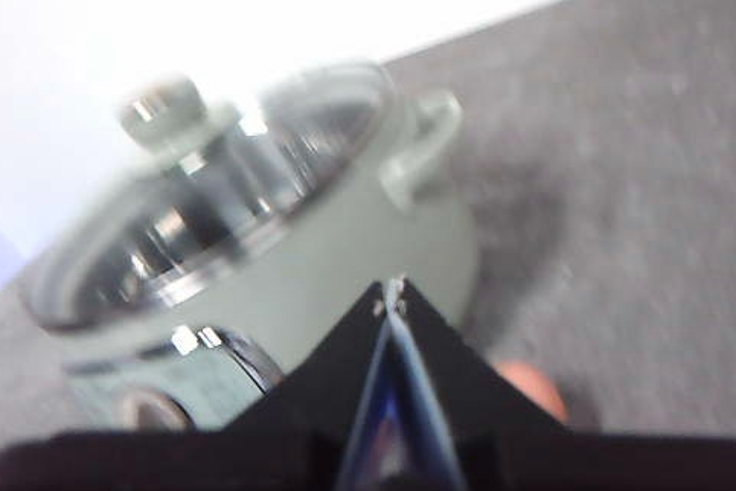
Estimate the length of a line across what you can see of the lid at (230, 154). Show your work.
Physical size ≈ 23.9 cm
Edge pixels: (39, 276), (372, 65)
Size in the image = sqrt((372 - 39)^2 + (276 - 65)^2) = 394 px
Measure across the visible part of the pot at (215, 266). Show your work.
Physical size ≈ 26.5 cm
Edge pixels: (42, 266), (473, 228)
Size in the image = sqrt((473 - 42)^2 + (266 - 228)^2) = 433 px
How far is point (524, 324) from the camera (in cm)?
38.4
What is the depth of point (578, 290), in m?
0.386
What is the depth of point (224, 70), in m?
1.036
